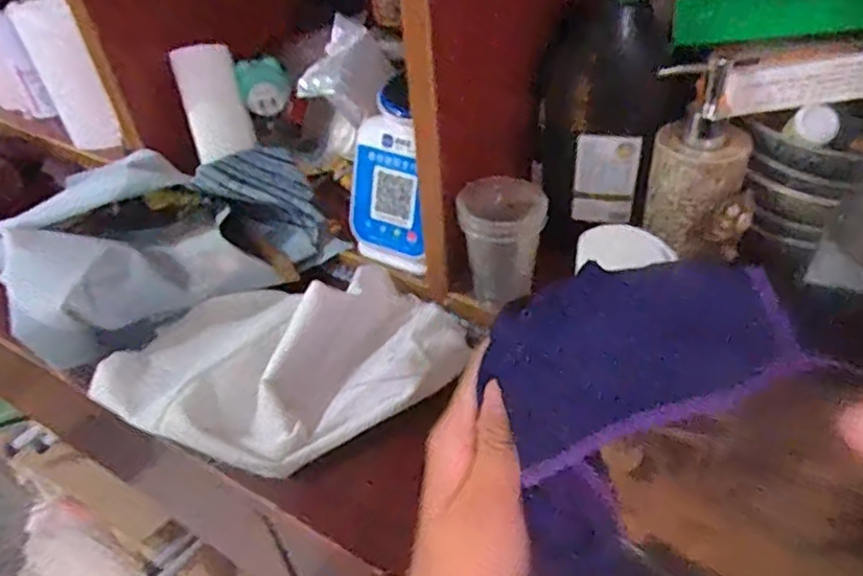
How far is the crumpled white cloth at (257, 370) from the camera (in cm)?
45.2
